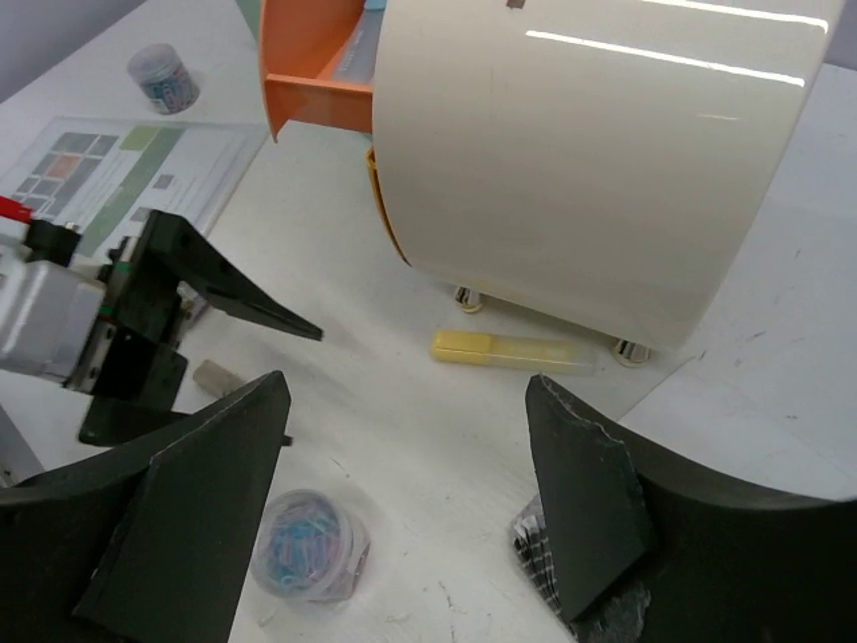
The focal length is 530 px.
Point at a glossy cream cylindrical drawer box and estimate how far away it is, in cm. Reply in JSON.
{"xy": [589, 161], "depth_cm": 20.5}
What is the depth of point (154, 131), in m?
0.613
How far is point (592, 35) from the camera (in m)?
0.190
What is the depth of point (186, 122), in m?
0.610
